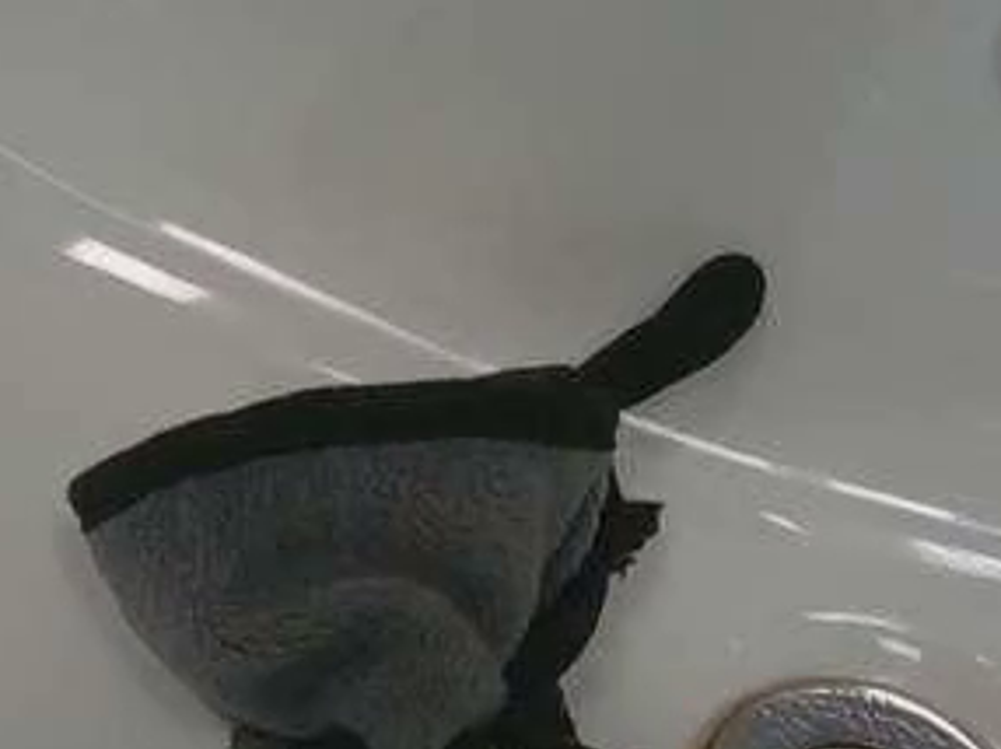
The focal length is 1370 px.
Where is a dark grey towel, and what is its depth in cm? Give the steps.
Position in the image: (376, 561)
Edge pixels: (414, 382), (521, 726)
Size in pixels = sqrt((521 - 414)^2 + (726 - 382)^2) = 360 px
Actual size ≈ 5.2 cm
Depth = focal length * actual size / size in pixels = 1370 * 5.2 / 360 = 19.8 cm
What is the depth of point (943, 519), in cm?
24.4
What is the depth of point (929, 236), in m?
0.228
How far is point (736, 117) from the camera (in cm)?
22.8
